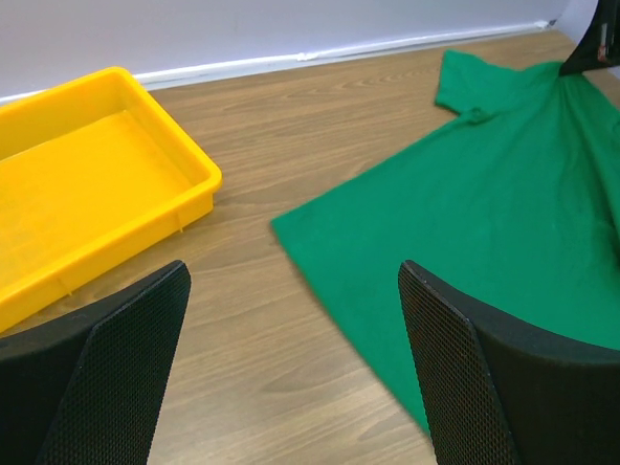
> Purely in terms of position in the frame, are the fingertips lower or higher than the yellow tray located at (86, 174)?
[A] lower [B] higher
A
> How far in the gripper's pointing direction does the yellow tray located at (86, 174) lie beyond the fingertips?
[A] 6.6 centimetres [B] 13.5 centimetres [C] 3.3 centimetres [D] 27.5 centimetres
D
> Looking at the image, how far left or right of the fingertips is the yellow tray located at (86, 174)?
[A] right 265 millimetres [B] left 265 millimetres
B
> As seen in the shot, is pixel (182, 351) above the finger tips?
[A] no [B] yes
A
